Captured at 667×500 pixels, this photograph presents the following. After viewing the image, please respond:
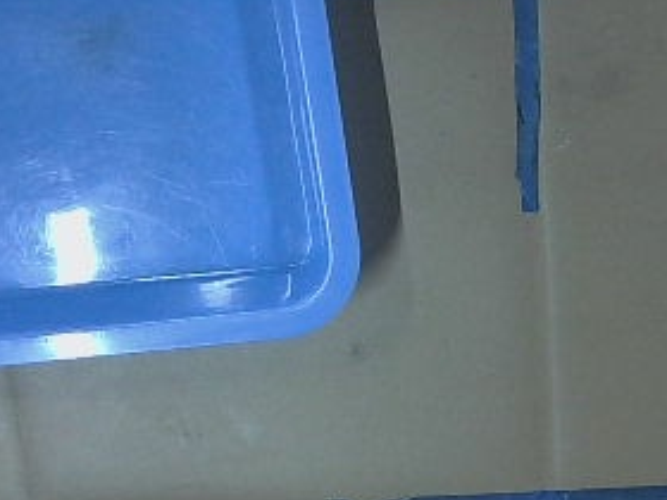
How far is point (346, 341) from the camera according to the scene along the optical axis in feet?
1.631

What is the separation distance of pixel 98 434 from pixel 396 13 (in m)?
0.238

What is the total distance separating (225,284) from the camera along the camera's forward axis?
494 millimetres

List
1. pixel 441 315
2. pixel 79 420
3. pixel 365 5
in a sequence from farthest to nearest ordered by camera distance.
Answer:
pixel 79 420 → pixel 441 315 → pixel 365 5

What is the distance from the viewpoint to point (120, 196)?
0.495 m

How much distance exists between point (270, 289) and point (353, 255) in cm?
4.8

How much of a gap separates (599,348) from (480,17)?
0.153 metres

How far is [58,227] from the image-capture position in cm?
50.3

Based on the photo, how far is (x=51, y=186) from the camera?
0.498 meters

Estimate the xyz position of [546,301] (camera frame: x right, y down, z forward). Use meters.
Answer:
(0.093, 0.023, 0.478)

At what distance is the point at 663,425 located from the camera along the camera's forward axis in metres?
0.485

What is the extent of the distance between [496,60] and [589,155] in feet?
0.184

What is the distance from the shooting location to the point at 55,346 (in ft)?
1.603

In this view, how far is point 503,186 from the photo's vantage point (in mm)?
467

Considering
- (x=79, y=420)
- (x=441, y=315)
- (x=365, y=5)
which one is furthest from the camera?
(x=79, y=420)

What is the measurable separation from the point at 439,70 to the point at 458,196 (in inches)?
2.14

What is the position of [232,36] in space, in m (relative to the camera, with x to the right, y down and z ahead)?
(-0.041, -0.088, 0.468)

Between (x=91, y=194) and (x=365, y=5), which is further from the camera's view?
(x=91, y=194)

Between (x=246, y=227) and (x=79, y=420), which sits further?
(x=79, y=420)

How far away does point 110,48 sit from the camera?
47.8cm

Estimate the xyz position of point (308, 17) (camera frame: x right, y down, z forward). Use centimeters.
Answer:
(-0.9, -8.9, 43.0)

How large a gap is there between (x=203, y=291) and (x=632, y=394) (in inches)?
7.65
